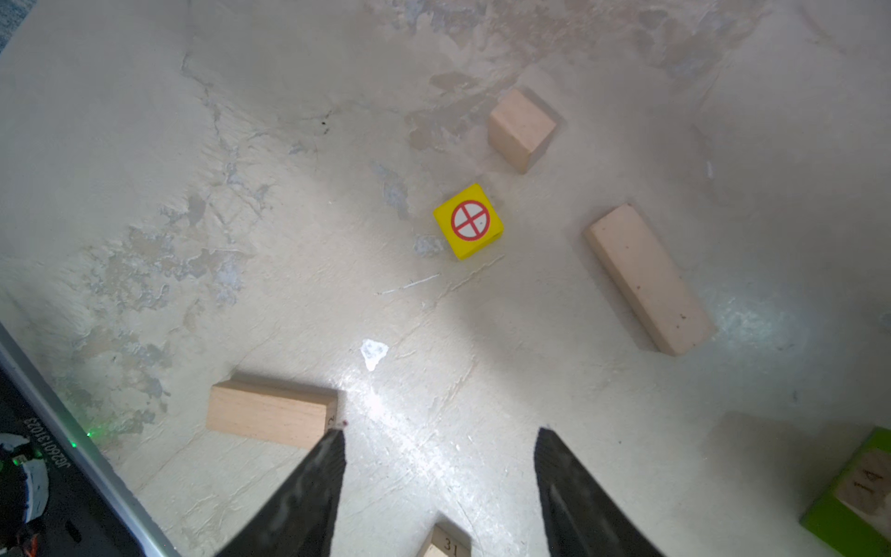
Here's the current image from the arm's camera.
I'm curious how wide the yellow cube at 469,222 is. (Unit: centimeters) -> 2.9 centimeters.
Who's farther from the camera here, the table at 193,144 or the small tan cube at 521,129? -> The table.
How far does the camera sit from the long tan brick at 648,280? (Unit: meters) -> 0.160 meters.
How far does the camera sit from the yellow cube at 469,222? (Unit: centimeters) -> 16.9 centimeters.
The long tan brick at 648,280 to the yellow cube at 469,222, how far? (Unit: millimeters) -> 96 millimeters.
